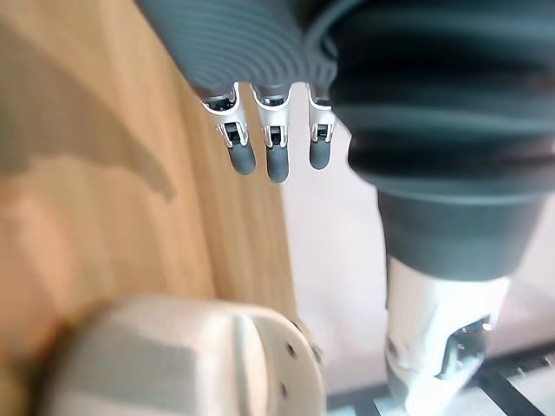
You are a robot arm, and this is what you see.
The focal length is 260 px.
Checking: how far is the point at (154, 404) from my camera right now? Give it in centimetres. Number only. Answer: 7.6
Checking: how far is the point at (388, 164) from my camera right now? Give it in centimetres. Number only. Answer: 6.0
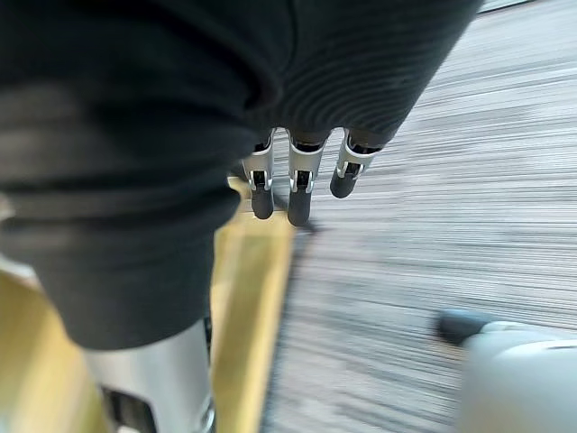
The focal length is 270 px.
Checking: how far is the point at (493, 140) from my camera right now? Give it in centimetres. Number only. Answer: 53.7
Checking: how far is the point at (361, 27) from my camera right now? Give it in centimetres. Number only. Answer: 5.0
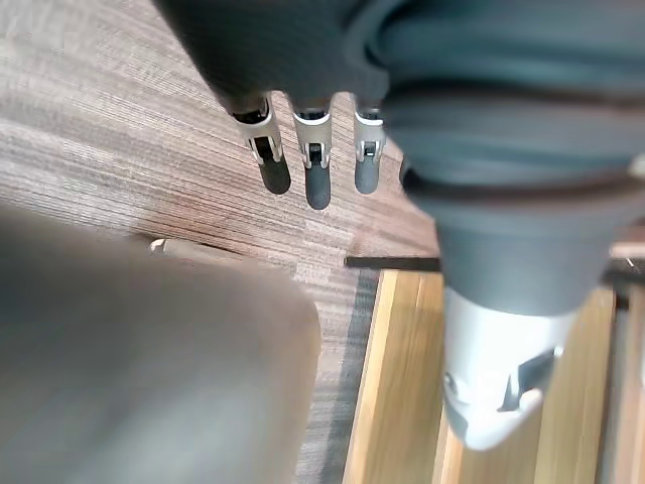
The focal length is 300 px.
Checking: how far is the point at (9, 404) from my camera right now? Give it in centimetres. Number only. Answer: 7.0
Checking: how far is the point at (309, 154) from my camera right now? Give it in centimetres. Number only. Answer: 14.1
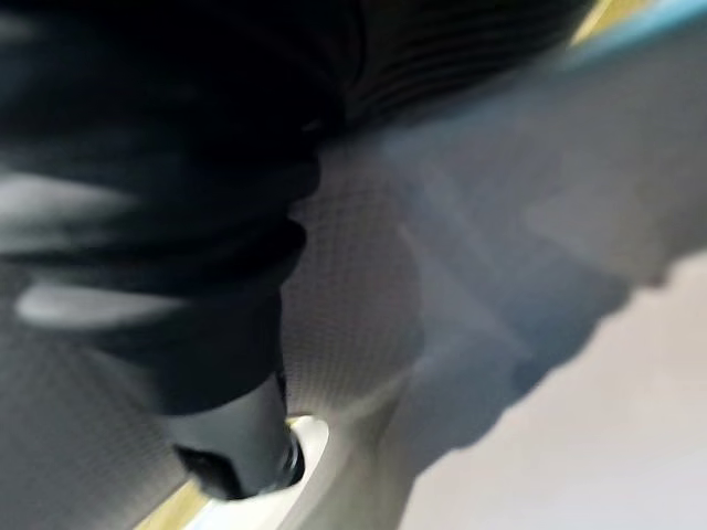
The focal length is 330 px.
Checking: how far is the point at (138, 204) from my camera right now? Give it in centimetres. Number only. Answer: 3.6
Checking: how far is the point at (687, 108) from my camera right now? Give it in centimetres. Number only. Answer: 7.7
